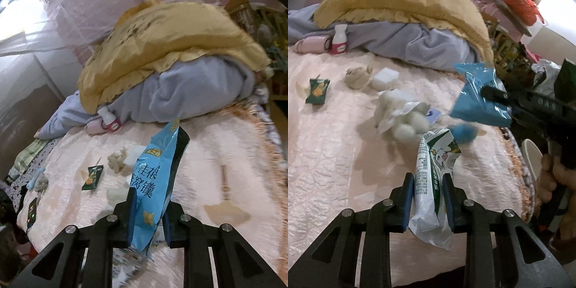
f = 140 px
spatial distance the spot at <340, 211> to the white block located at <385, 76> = 26 cm
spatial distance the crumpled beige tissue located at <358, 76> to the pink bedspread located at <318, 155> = 17 cm
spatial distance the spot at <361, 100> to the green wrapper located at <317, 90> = 10 cm
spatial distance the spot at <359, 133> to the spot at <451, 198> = 17 cm
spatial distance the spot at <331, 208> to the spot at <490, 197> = 23 cm
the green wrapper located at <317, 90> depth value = 17 cm
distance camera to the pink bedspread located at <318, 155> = 14 cm
